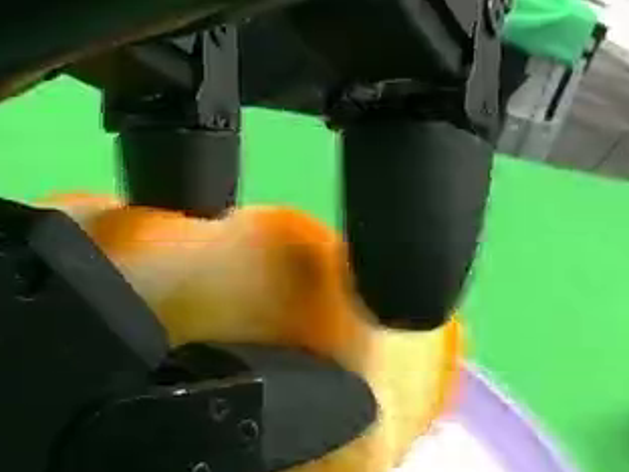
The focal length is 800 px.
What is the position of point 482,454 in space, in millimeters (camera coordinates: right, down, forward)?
(52, 67, 244)

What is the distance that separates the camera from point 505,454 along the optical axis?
241 millimetres

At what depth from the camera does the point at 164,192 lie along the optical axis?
0.158m

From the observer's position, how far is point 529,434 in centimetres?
24.1

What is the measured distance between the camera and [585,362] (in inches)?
13.77

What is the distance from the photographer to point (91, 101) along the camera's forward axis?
452 mm

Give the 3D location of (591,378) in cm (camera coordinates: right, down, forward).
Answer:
(12.0, 6.2, 33.9)

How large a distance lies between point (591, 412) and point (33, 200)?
0.804 ft

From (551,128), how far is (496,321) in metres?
0.633

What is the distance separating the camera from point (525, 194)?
533 mm

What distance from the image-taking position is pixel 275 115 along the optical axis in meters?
0.529

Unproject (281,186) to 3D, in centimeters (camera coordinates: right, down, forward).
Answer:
(-1.7, -2.7, 43.1)

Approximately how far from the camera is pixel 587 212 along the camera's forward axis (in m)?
0.536

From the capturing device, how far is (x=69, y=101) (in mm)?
442
